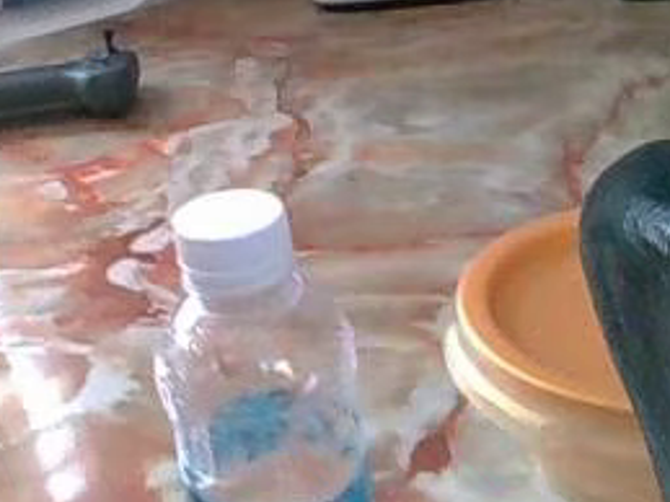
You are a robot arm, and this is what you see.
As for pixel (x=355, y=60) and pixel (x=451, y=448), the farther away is pixel (x=355, y=60).
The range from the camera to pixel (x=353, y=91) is 718 mm.
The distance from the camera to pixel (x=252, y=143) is 658 mm.
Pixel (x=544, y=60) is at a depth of 727 mm.
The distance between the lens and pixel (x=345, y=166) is 607 mm.
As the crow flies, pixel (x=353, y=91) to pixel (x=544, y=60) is 133 mm.
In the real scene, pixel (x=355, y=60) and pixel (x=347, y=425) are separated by 542 mm, point to point.
